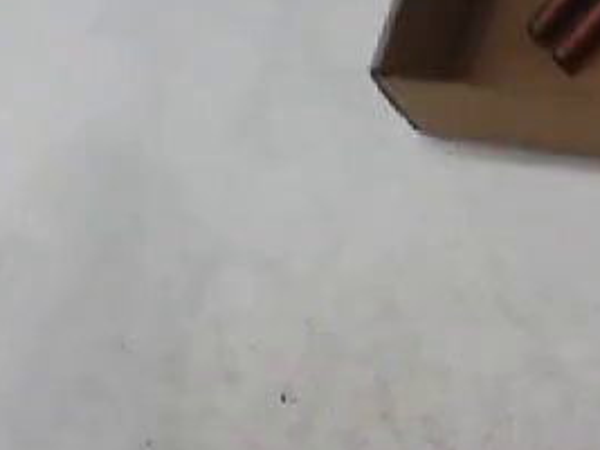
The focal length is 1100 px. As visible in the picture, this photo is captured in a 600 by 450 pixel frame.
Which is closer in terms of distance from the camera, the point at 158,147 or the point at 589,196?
the point at 589,196

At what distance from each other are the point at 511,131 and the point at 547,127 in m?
0.017

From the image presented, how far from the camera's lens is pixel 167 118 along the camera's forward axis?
18.95 inches

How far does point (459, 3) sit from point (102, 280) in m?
0.182

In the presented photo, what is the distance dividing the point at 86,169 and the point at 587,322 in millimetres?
230

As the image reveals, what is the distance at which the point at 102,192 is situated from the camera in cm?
48.2

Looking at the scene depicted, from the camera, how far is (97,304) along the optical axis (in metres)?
0.463

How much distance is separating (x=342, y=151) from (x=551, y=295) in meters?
0.107

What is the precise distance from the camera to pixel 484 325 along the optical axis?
0.387 m

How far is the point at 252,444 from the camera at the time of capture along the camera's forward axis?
41.1 centimetres

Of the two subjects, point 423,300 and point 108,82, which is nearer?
point 423,300

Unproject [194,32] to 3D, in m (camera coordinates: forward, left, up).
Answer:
(0.492, 0.044, 0.082)

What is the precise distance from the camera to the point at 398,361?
0.397 m

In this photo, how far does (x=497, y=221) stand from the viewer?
0.399 metres

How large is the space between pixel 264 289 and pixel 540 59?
5.41 inches

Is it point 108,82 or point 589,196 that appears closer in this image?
point 589,196

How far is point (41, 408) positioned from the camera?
1.500 ft

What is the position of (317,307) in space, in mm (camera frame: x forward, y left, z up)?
(419, -7, -31)

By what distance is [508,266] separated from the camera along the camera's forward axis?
15.38 inches

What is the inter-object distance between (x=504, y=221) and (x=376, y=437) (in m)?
0.091

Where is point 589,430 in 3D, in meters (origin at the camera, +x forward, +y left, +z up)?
(0.357, -0.096, -0.069)
